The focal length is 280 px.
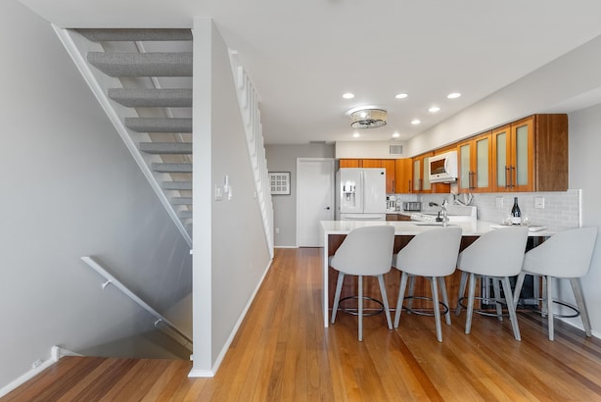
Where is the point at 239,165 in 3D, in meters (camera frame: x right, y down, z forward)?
(-0.59, -0.35, 2.69)

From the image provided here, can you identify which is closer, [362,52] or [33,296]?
[33,296]

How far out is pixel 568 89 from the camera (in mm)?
2299

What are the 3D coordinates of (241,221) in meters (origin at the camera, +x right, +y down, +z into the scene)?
(-0.59, 0.20, 2.75)

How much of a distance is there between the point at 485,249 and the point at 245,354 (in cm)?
211

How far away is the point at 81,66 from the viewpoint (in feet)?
7.04

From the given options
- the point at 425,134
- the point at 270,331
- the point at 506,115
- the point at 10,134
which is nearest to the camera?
the point at 10,134

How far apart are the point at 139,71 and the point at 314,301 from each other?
9.05 feet

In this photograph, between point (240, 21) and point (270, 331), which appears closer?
point (240, 21)

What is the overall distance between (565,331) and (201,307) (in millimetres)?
3057

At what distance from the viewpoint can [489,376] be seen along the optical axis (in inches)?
71.9

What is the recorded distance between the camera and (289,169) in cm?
631

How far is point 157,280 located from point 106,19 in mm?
2610

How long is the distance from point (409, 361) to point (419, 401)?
1.33 ft

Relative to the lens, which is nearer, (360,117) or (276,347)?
(276,347)

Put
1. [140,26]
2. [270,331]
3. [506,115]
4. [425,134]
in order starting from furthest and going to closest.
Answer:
[425,134], [506,115], [270,331], [140,26]

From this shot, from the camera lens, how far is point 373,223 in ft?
9.97

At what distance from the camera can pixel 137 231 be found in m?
2.85

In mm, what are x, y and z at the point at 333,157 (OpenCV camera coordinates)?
(743, -984, 6283)

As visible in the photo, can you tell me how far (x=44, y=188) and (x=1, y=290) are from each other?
0.65 meters

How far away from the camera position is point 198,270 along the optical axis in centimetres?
184

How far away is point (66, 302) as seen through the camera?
2064 mm

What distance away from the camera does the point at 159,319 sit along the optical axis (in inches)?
126
